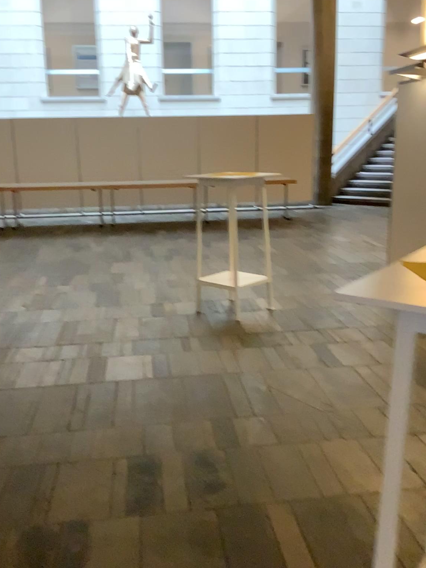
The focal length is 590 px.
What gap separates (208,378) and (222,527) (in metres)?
1.47

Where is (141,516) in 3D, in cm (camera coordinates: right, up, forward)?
(-28, -93, 239)

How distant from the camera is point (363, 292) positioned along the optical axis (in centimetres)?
115

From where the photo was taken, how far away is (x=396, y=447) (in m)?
1.22

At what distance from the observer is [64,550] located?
86.9 inches

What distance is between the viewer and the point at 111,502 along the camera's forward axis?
2.48m

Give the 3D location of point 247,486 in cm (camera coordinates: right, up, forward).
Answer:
(15, -88, 259)

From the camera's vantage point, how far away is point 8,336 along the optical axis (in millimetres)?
4567

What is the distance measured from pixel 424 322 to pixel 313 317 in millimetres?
3895

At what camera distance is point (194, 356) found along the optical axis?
4.13m

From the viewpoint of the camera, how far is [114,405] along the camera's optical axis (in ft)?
11.1

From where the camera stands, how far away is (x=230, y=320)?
4.82m

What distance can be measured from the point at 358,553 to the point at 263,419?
3.50 feet

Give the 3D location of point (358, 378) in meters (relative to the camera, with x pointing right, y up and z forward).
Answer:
(0.90, -0.59, 3.69)

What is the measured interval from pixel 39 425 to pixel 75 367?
0.82 meters

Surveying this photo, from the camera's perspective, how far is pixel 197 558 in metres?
2.16
